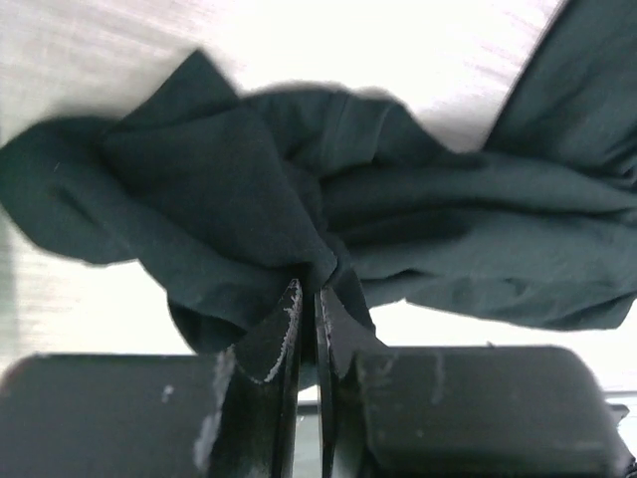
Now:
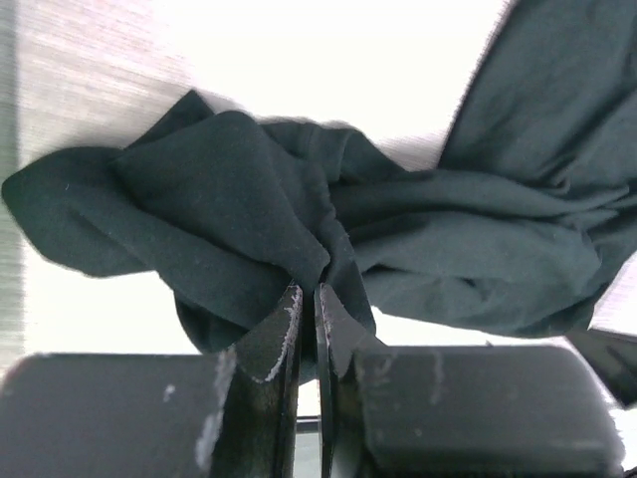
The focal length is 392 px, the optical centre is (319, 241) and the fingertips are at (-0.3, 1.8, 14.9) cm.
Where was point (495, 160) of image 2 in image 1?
[555, 143]
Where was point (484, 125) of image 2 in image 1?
[547, 99]
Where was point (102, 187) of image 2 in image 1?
[92, 170]
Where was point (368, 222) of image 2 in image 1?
[402, 210]
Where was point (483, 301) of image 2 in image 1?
[517, 295]
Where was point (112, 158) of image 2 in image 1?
[104, 137]
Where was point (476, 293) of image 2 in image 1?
[511, 287]
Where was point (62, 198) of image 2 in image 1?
[49, 179]
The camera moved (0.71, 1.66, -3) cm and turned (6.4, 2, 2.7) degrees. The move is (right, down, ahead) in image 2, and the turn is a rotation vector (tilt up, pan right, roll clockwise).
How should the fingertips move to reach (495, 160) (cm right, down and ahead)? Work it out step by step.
Same point in image 1: (555, 143)
Lens distortion: small
Corrected for the turn = (555, 143) rotated by (-6.4, -2, -2.7) degrees = (528, 180)
Parallax in x = 528 - 495 = 33 px
Pixels from centre = 528 - 319 = 209 px
Depth = (focal length · move right - pixels from centre · move ahead) / parallax = (392 · 0.71 - 209 · (-3)) / 33 = (278.32 - (-627)) / 33 = 905.32 / 33 = 27.4 cm
Right of the camera = (x - centre x) · depth / focal length = (495 - 319) · 27.4 / 392 = 12.3 cm
Down from the camera = (y - centre y) · depth / focal length = (160 - 241) · 27.4 / 392 = -5.7 cm
Offset = (right, down, depth) - fingertips = (12.3, -5.7, 27.4) - (-0.3, 1.8, 14.9) = (12.6, -7.5, 12.5) cm
Between the fingers? no
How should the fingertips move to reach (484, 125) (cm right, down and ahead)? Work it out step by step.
Same point in image 1: (547, 99)
Lens distortion: small
Corrected for the turn = (547, 99) rotated by (-6.4, -2, -2.7) degrees = (516, 139)
Parallax in x = 516 - 484 = 32 px
Pixels from centre = 516 - 319 = 197 px
Depth = (focal length · move right - pixels from centre · move ahead) / parallax = (392 · 0.71 - 197 · (-3)) / 32 = (278.32 - (-591)) / 32 = 869.32 / 32 = 27.2 cm
Right of the camera = (x - centre x) · depth / focal length = (484 - 319) · 27.2 / 392 = 11.4 cm
Down from the camera = (y - centre y) · depth / focal length = (125 - 241) · 27.2 / 392 = -8.0 cm
Offset = (right, down, depth) - fingertips = (11.4, -8.0, 27.2) - (-0.3, 1.8, 14.9) = (11.7, -9.8, 12.3) cm
Between the fingers? no
